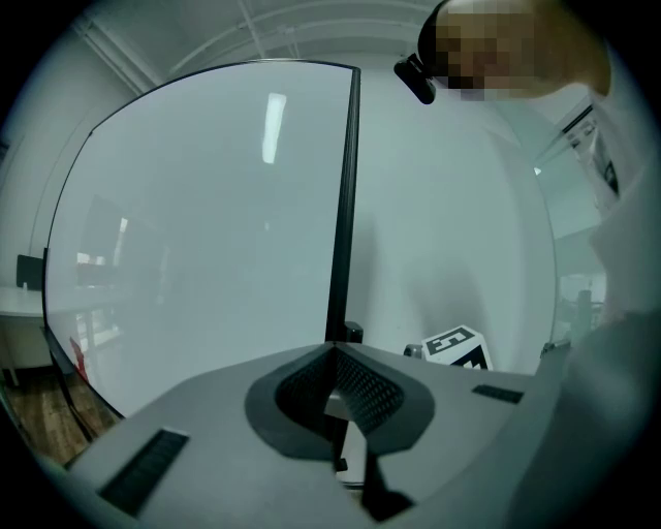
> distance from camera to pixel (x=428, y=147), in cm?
Around 57.8 cm.
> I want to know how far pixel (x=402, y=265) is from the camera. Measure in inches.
Estimated at 21.7 in.
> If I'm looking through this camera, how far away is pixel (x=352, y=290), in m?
Estimated at 0.560 m.
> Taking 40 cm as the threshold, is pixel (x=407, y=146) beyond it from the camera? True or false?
True.
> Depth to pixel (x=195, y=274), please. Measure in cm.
It's roughly 61.8 cm from the lens.
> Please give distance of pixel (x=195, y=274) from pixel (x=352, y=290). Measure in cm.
Roughly 74.2 cm in a straight line.
